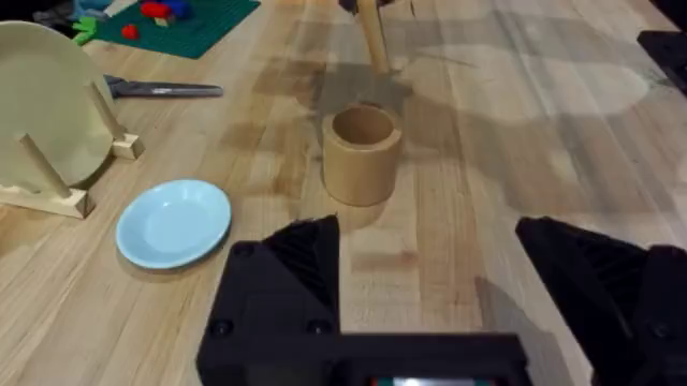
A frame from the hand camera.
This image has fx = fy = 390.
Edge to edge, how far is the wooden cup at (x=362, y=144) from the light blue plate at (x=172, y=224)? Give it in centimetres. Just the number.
7.2
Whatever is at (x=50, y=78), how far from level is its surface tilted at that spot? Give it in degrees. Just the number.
75
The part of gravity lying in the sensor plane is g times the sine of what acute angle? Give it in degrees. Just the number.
42
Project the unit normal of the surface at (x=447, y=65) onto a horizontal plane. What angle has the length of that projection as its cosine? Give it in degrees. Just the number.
90
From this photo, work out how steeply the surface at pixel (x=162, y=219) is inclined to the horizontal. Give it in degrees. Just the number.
4
